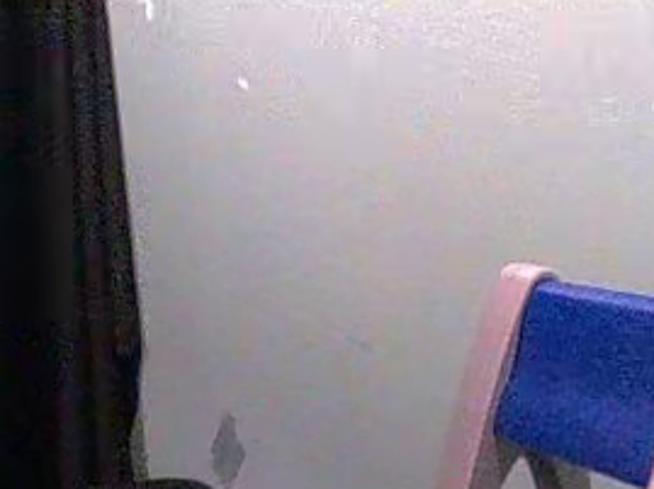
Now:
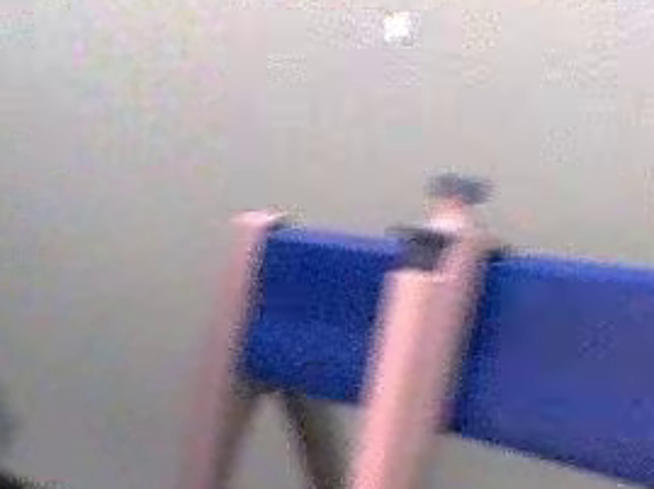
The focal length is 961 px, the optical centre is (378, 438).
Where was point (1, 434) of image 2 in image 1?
[232, 463]
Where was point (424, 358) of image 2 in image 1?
out of view
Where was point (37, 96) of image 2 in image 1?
[292, 135]
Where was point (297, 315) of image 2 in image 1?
[561, 376]
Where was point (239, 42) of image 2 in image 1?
[503, 84]
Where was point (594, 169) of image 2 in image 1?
out of view
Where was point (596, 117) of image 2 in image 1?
out of view
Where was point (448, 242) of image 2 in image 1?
out of view
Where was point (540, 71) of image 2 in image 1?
out of view
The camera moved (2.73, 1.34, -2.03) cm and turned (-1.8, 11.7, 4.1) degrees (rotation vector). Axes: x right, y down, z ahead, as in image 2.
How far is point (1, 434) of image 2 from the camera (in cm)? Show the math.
Same point in image 1: (232, 463)
Lens distortion: small
With the camera's turn undone = (232, 463) rotated by (1.8, -11.7, -4.1) degrees = (23, 451)
Shift in x = 23 - 1 = 22 px
Pixels from centre = 23 - 378 = -355 px
Depth = (focal length * move right - pixels from centre * move ahead) / shift = (961 * 2.73 - (-355) * (-2.03)) / 22 = (2623.53 - 720.65) / 22 = 1902.88 / 22 = 86.5 cm
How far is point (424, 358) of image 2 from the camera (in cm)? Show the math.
Same point in image 1: out of view, so can't triangulate
Estimated depth ~ 33.0 cm
